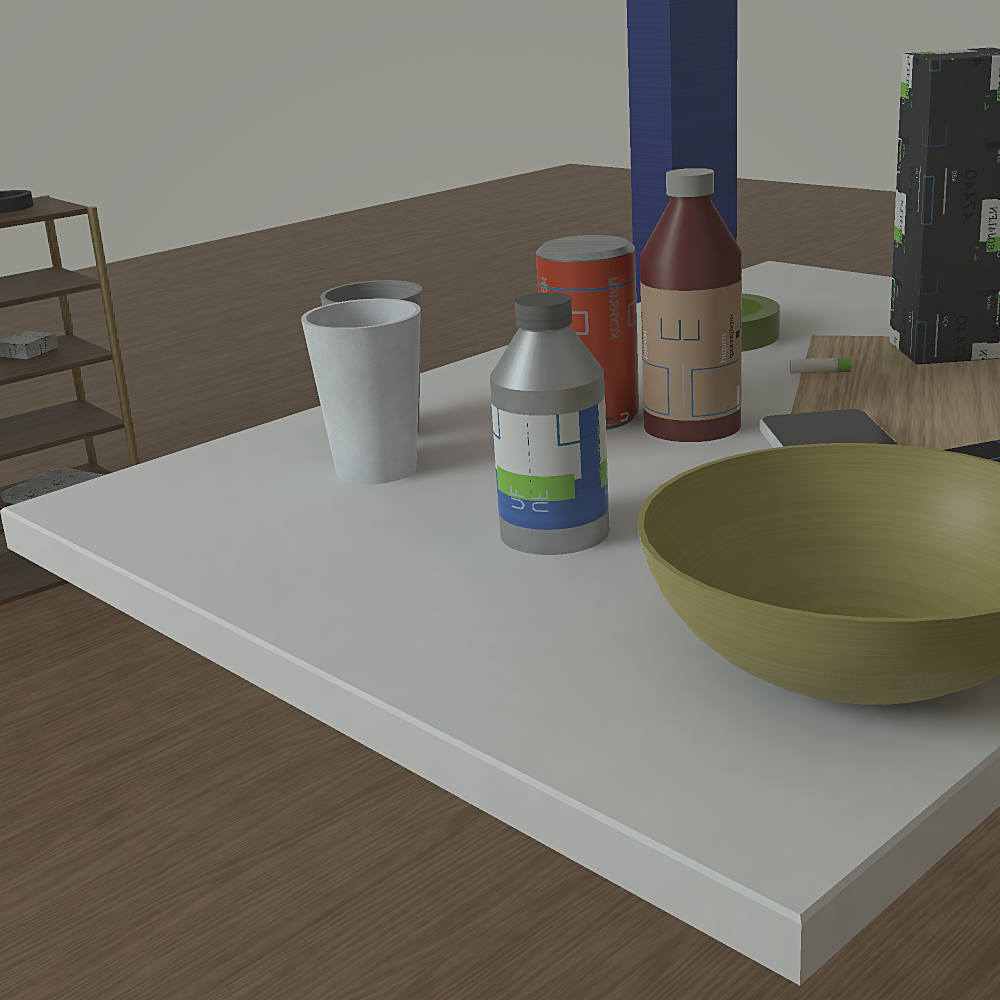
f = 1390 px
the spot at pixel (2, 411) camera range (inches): 144.6
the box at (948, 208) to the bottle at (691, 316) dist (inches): 9.8
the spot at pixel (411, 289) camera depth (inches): 37.2
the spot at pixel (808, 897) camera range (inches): 18.9
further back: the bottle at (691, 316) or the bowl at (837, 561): bottle
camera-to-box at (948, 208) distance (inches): 39.2
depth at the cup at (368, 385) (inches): 33.2
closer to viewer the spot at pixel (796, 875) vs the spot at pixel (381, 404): spot at pixel (796, 875)
